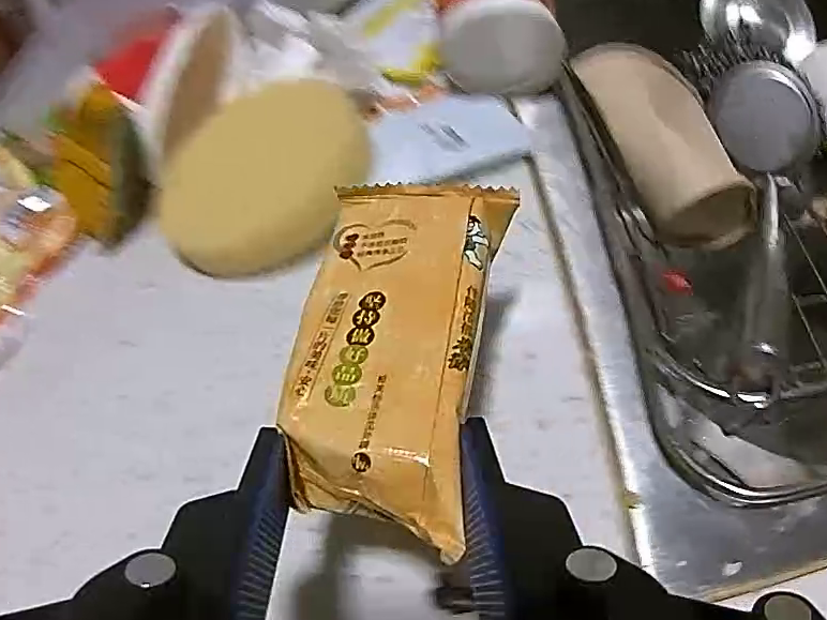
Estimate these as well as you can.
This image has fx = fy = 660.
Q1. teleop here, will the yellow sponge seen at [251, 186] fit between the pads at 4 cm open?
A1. nope

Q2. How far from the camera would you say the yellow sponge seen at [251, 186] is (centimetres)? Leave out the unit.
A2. 23.9

